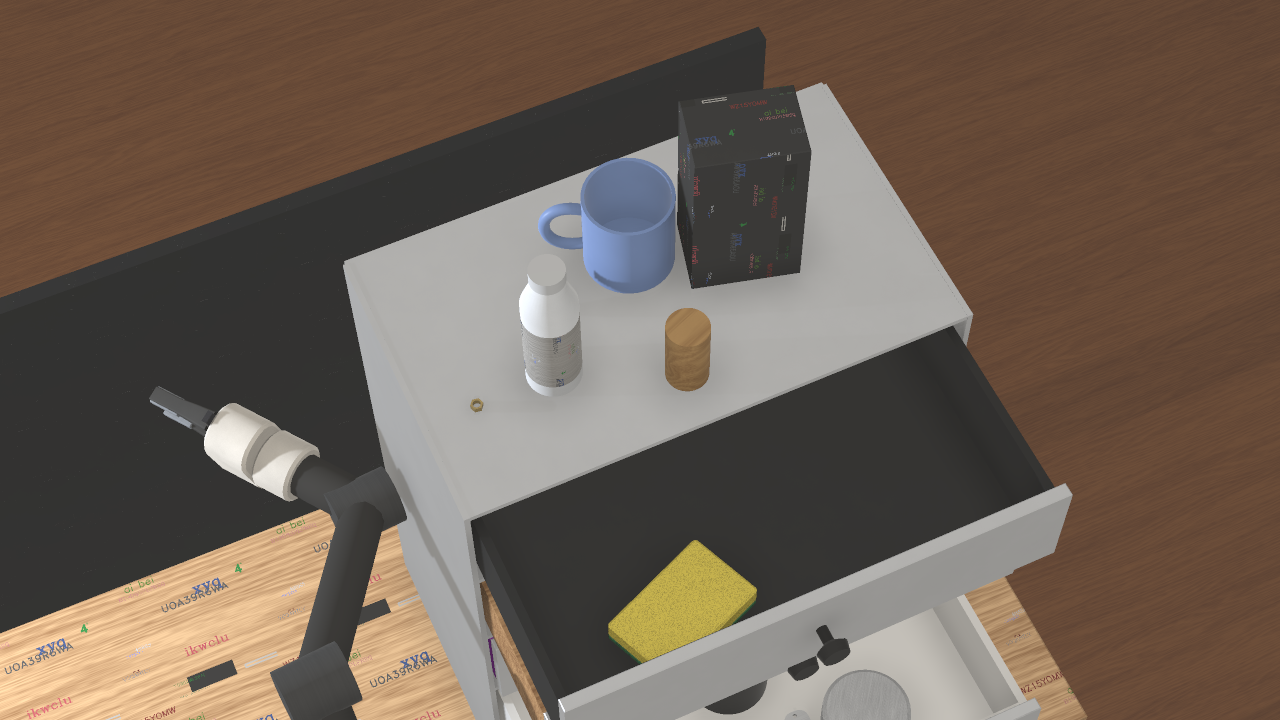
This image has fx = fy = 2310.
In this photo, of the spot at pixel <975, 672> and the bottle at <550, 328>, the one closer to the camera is the bottle at <550, 328>.
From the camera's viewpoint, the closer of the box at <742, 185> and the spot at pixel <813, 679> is the box at <742, 185>.
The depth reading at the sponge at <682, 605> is 1.90m.
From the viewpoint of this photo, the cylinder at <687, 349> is 1.85m away.
